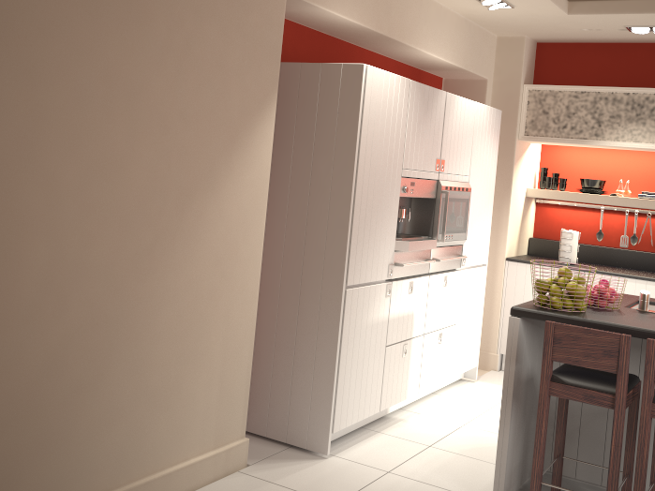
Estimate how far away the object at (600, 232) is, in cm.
769.5
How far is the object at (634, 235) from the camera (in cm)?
759.7
